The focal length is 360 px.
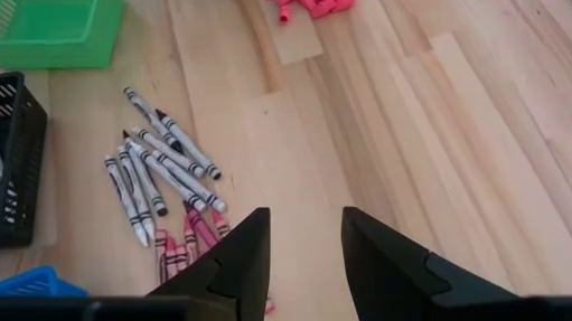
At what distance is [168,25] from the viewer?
1.223 ft

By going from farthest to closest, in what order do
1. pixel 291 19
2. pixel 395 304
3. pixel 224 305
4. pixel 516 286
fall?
pixel 291 19 > pixel 516 286 > pixel 395 304 > pixel 224 305

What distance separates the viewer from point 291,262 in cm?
28.3

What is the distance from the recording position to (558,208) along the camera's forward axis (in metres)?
0.282

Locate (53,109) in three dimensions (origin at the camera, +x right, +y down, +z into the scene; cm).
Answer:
(-23.0, -5.1, 34.8)

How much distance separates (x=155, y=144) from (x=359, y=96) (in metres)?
0.189

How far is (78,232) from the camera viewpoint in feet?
0.997

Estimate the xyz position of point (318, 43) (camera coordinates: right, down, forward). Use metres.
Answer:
(0.031, -0.114, 0.350)

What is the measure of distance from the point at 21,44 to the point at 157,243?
21.5 cm

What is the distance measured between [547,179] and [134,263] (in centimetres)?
33.7

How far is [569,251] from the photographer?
271 mm

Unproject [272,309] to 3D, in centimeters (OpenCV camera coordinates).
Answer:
(-1.0, 11.2, 27.2)

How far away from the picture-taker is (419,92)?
1.063 ft

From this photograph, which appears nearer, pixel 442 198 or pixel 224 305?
pixel 224 305

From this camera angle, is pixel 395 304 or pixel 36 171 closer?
pixel 395 304

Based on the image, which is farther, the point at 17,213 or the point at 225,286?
the point at 17,213

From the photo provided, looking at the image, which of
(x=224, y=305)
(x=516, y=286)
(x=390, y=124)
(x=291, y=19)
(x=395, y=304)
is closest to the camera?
(x=224, y=305)

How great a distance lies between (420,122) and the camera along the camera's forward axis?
0.314 meters

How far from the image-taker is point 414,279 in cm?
6.5

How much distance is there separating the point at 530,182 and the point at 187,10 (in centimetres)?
35.6

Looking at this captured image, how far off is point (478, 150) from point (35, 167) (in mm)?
384

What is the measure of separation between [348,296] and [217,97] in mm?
206

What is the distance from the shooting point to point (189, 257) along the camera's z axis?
28.3cm
